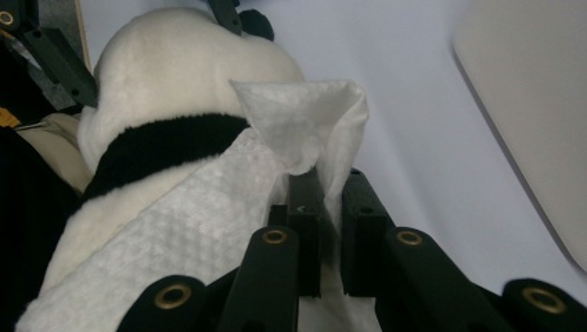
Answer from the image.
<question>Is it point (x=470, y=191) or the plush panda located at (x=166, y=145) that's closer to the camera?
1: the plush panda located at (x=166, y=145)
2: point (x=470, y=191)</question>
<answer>1</answer>
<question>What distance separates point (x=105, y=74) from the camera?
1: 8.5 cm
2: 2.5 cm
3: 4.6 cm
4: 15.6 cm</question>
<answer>4</answer>
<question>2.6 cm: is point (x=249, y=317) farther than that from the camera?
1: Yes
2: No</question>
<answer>1</answer>
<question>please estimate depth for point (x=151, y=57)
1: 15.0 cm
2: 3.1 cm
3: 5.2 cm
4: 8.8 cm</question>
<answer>1</answer>
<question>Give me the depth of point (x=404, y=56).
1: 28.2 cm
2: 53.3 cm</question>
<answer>1</answer>
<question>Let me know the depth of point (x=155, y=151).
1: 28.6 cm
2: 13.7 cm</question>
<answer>2</answer>
